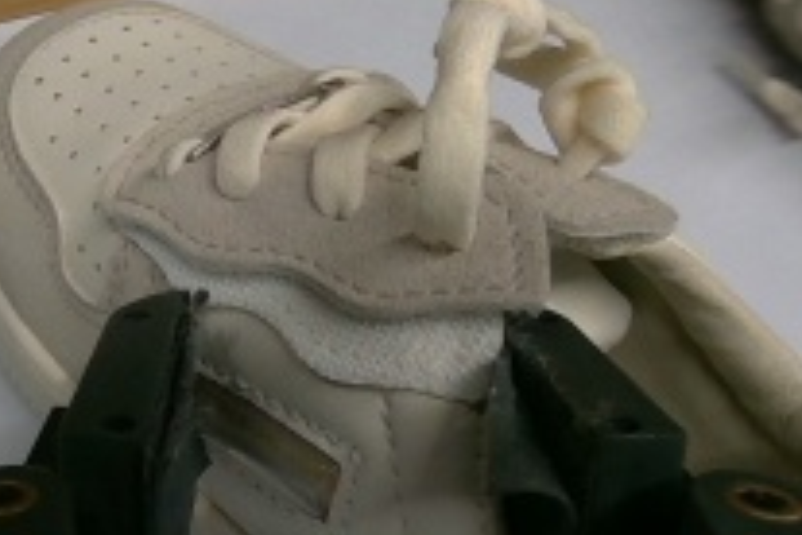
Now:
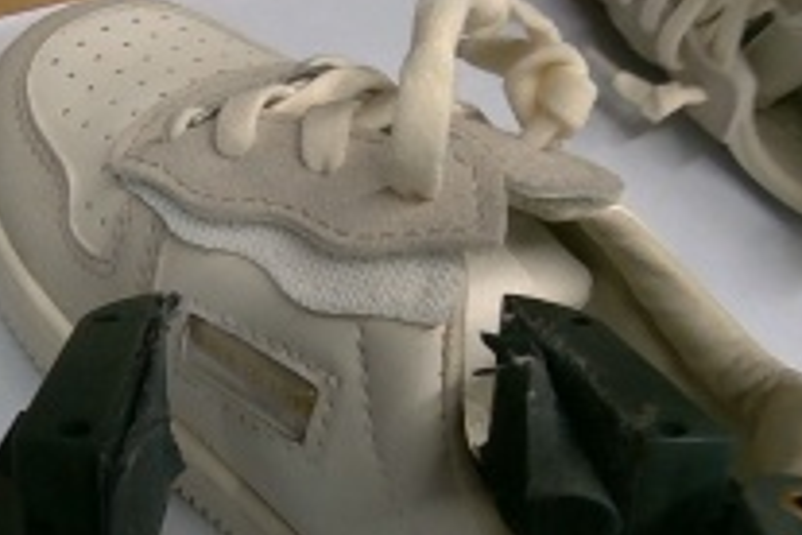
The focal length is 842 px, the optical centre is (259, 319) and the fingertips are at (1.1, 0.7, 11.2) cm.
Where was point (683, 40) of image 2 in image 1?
out of view
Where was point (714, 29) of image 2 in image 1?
out of view
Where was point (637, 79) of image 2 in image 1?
[787, 87]
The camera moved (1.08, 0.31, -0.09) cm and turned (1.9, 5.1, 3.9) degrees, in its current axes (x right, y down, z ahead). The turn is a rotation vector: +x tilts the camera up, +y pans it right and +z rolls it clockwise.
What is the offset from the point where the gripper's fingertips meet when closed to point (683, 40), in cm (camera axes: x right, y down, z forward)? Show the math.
Match in image 1: out of view, so can't triangulate
Depth ≈ 22.8 cm
Right of the camera = (x - centre x) * depth / focal length = (683 - 259) * 22.8 / 842 = 11.5 cm
Down from the camera = (y - centre y) * depth / focal length = (40 - 319) * 22.8 / 842 = -7.6 cm
Offset = (right, down, depth) - fingertips = (11.5, -7.6, 22.8) - (1.1, 0.7, 11.2) = (10.4, -8.3, 11.6) cm
Would closing now pinch that exact spot? no
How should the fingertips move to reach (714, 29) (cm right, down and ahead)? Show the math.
Match in image 1: out of view, so can't triangulate
Depth ≈ 22.0 cm
Right of the camera ≈ 12.0 cm
Down from the camera ≈ -7.7 cm
Offset = (right, down, depth) - fingertips = (12.0, -7.7, 22.0) - (1.1, 0.7, 11.2) = (10.9, -8.4, 10.8) cm
Would closing now pinch that exact spot? no
